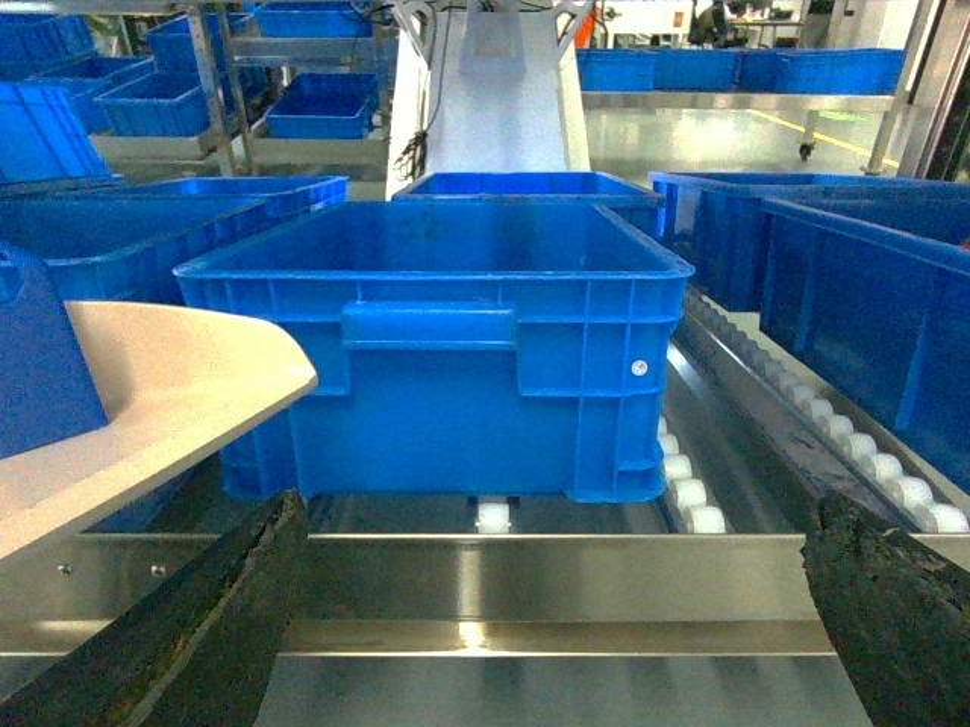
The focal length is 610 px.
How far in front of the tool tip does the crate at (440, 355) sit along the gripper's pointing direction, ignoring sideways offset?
around 258 millimeters

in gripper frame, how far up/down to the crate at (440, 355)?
down: 110 millimeters

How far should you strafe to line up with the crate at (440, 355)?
left: 48 millimeters

